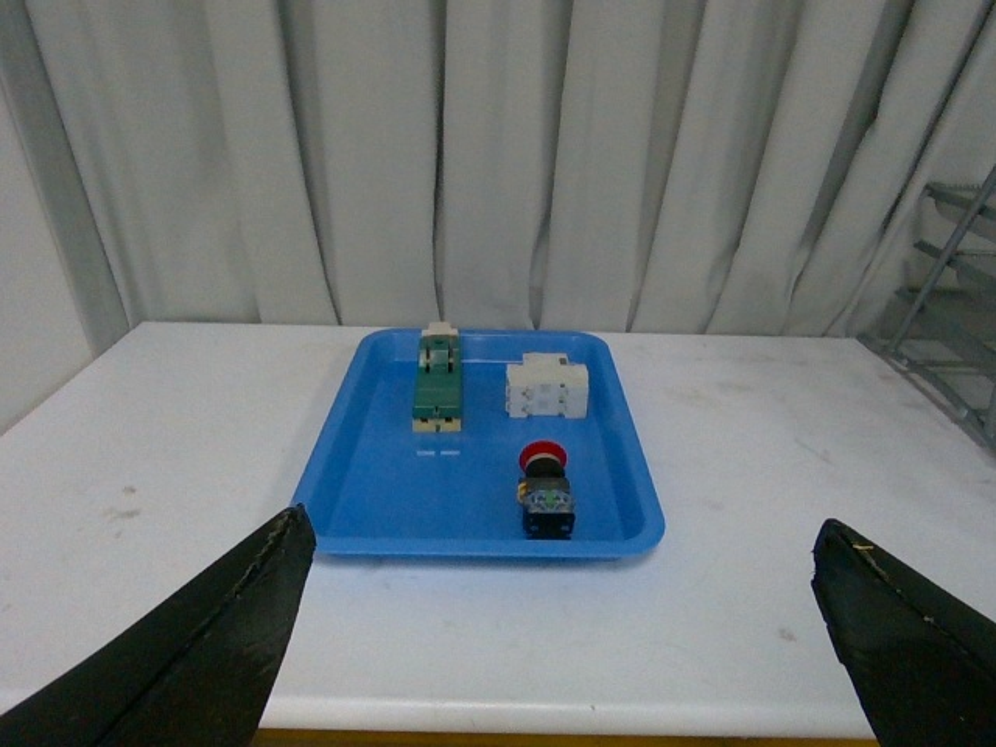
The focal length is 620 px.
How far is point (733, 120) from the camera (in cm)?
60.6
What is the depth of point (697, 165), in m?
0.62
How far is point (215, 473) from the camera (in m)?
0.51
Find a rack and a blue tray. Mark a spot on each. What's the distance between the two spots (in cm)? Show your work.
Rack: at (942, 343), depth ≈ 65.9 cm
Blue tray: at (385, 489), depth ≈ 49.5 cm
Gap in the image plane ≈ 58.0 cm
Depth gap = 65.9 - 49.5 = 16.4 cm
Straight-line distance = √(gap in the image plane² + depth gap²) = √(58.0² + 16.4²) = 60.3 cm
